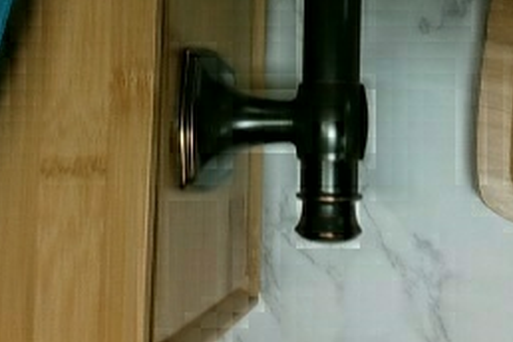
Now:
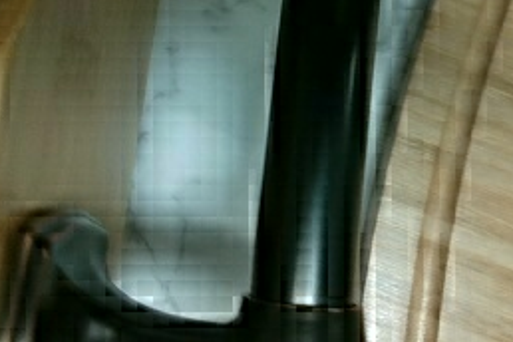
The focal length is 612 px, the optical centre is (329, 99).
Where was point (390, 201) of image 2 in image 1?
[490, 42]
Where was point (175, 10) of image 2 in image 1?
out of view
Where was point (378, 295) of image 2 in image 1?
[487, 106]
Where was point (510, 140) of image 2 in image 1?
out of view
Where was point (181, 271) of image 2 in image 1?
hidden
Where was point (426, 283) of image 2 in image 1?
out of view
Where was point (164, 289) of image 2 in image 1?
hidden
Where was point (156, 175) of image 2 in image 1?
hidden
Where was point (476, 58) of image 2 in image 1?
out of view
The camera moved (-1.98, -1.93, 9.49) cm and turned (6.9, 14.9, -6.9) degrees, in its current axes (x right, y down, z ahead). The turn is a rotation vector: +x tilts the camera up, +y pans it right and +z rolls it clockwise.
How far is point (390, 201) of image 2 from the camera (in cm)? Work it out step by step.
Same point in image 1: (490, 42)
Lens distortion: small
Without the rotation = (490, 42) rotated by (-6.9, -14.9, 6.9) degrees = (328, 126)
Disparity in y = 126 − 201 = -75 px
Pixels from centre = 126 − 99 = 27 px
Depth = (focal length × move down − pixels from centre × move ahead) / disparity = (612 × (-1.93) − 27 × 9.49) / (-75) = (-1181.16 − 256.23) / (-75) = -1437.39 / (-75) = 19.2 cm
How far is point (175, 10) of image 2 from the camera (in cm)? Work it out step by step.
Same point in image 1: out of view, so can't triangulate
Depth ≈ 22.0 cm
